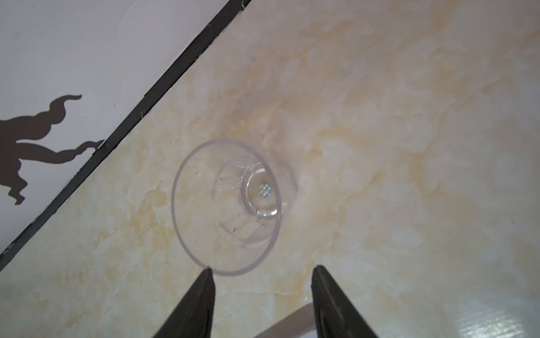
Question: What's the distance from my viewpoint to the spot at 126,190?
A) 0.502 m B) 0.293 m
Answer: B

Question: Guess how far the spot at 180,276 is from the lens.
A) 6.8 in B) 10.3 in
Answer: B

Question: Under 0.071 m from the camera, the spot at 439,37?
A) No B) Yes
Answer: A

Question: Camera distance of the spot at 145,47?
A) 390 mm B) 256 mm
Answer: B

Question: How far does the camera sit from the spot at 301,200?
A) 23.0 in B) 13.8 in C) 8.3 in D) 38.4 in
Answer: C

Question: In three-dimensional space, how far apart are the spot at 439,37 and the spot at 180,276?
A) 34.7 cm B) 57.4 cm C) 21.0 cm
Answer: A

